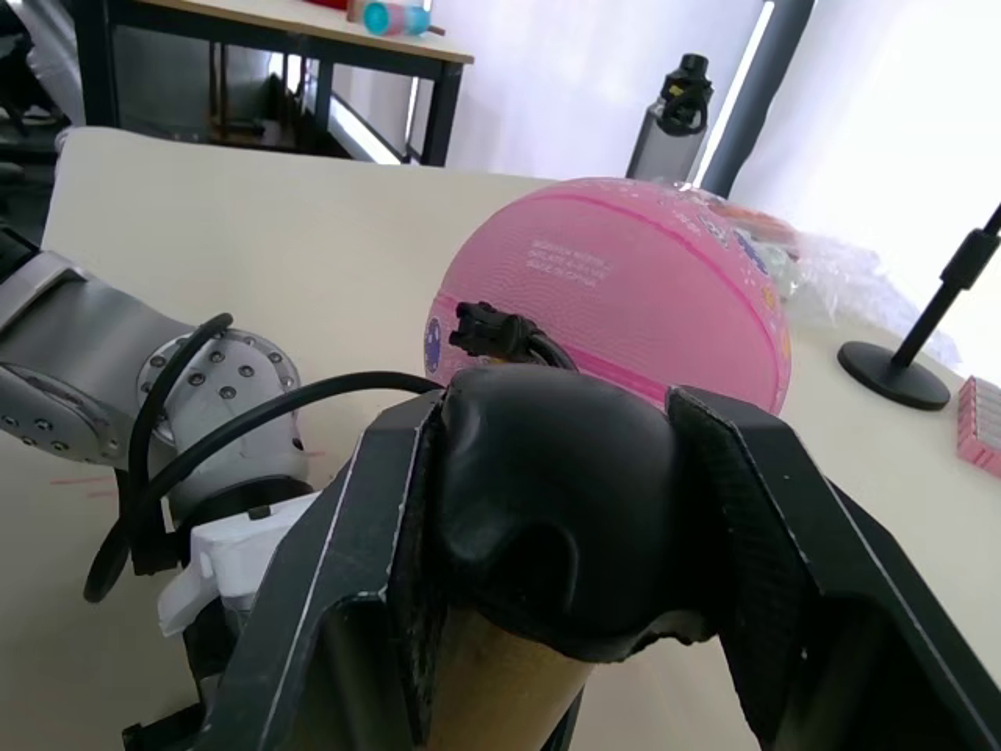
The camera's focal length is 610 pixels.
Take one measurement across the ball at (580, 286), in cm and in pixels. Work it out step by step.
Physical span ≈ 15.2 cm
Edges: (447, 272), (781, 307)
Span in the image = sqrt((781 - 447)^2 + (307 - 272)^2) = 336 px
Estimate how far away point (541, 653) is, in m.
0.074
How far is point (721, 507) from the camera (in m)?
0.072
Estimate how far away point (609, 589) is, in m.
0.065
